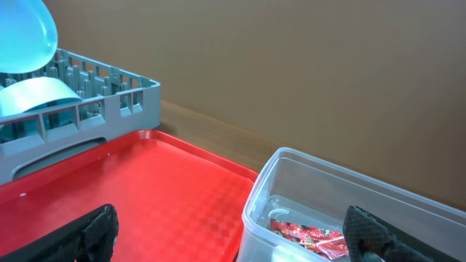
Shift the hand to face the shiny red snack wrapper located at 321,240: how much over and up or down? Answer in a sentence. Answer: Lining up the fingers on the shiny red snack wrapper located at 321,240 means moving them 12.3 cm to the right and 20.0 cm down.
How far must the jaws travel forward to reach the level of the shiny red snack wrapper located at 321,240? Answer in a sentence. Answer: In the gripper's forward direction, the gap from the tips to the shiny red snack wrapper located at 321,240 measures 15.9 cm.
